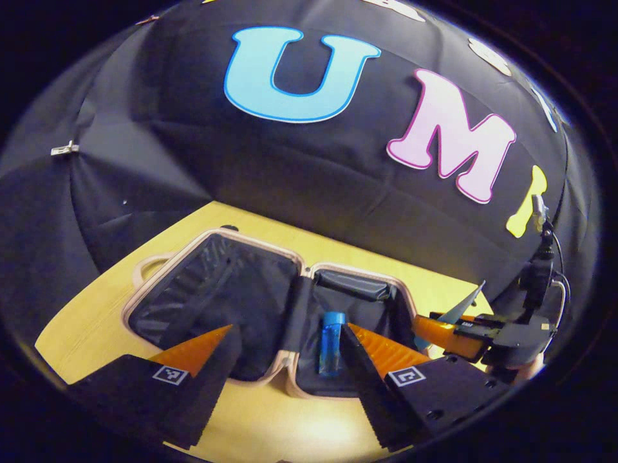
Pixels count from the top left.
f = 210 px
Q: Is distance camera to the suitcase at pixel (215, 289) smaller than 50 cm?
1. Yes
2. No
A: 1
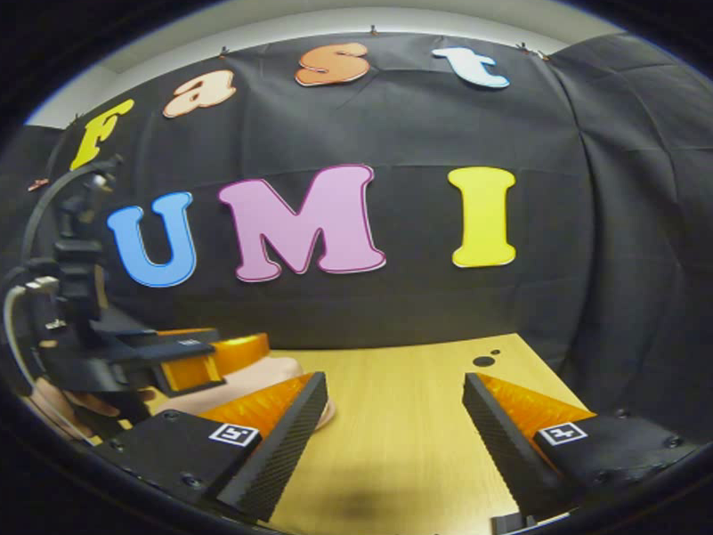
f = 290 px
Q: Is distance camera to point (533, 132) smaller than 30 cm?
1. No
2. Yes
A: 1
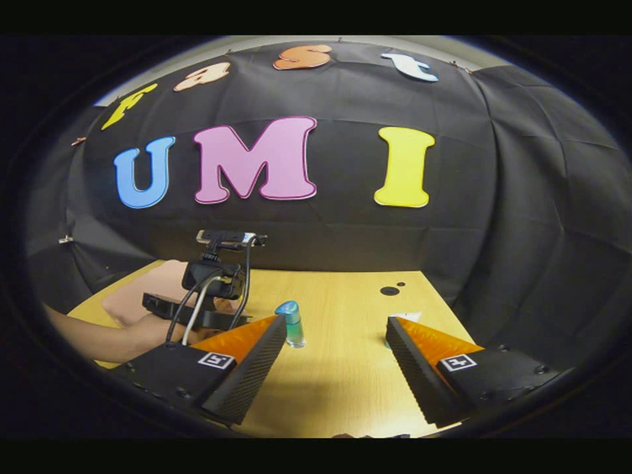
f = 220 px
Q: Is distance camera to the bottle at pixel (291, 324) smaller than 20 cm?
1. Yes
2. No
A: 2
